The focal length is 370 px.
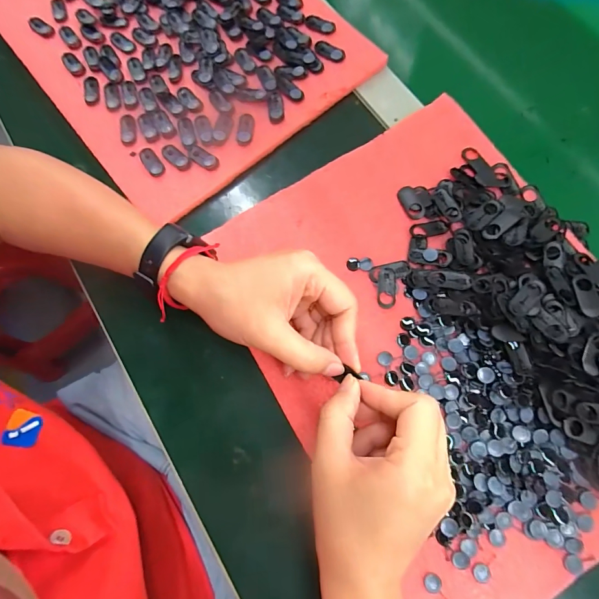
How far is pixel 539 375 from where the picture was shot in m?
0.259

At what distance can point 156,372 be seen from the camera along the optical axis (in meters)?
0.291

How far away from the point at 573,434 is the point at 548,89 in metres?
0.560

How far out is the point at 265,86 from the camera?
1.122ft

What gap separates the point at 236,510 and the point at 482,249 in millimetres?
264

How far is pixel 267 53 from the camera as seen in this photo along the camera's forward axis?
35.2 centimetres

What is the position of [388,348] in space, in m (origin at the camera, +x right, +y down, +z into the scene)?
(0.067, 0.037, 0.276)

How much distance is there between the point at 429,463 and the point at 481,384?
0.323ft

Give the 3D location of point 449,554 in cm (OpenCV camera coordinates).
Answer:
(9.8, 16.5, 24.0)

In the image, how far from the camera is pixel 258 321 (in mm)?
223

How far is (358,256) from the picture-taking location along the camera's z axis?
0.298 meters

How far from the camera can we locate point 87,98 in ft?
1.155

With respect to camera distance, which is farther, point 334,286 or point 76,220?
point 76,220

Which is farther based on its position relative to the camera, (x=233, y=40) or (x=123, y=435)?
(x=123, y=435)

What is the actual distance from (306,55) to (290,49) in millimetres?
19

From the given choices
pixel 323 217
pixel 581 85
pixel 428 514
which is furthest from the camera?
pixel 581 85

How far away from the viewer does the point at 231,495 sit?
26.3 centimetres

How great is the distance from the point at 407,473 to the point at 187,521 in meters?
0.317

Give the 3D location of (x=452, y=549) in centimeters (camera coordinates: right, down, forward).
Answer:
(9.9, 16.2, 23.9)

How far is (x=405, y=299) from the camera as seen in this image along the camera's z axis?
286 mm

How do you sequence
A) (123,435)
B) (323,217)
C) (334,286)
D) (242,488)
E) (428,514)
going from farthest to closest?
(123,435) > (323,217) > (242,488) > (334,286) > (428,514)

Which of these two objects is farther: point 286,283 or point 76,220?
point 76,220

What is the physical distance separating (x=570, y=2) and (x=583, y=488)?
0.532m
